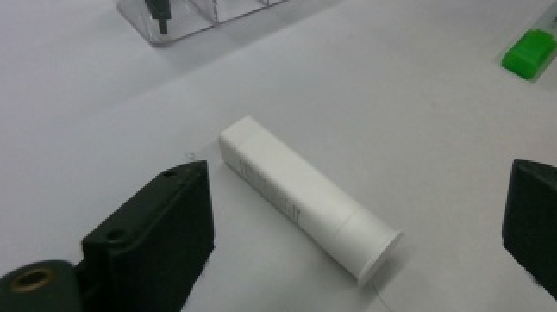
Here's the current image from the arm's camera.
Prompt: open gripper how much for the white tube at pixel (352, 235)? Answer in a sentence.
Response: Edge to edge, the white tube at pixel (352, 235) spans 23mm.

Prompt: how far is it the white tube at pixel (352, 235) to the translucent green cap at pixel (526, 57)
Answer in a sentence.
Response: A straight line from the white tube at pixel (352, 235) to the translucent green cap at pixel (526, 57) would be 186mm long.

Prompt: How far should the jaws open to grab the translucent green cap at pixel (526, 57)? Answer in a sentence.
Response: Width-wise, the translucent green cap at pixel (526, 57) comes in at 23mm.

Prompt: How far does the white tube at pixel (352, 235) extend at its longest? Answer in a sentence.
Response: The length of the white tube at pixel (352, 235) is about 87mm.

